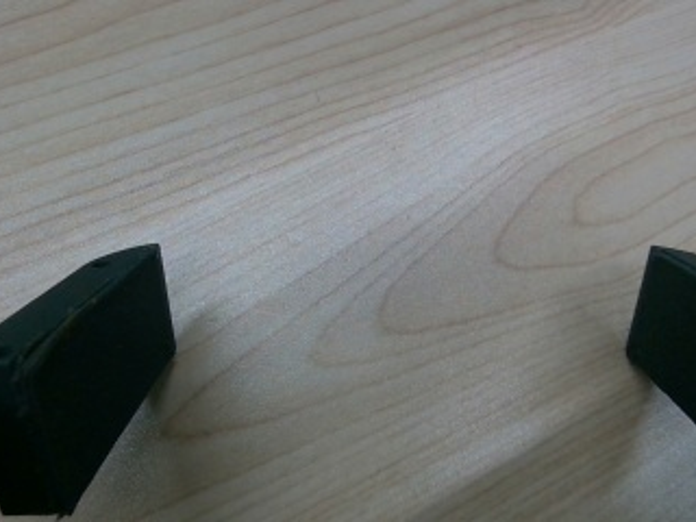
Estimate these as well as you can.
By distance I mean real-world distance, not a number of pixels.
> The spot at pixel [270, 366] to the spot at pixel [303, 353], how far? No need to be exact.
10 mm
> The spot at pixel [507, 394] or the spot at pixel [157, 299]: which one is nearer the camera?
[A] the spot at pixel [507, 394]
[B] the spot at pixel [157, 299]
B
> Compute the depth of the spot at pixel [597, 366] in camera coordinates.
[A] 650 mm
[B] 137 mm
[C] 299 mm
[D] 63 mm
B
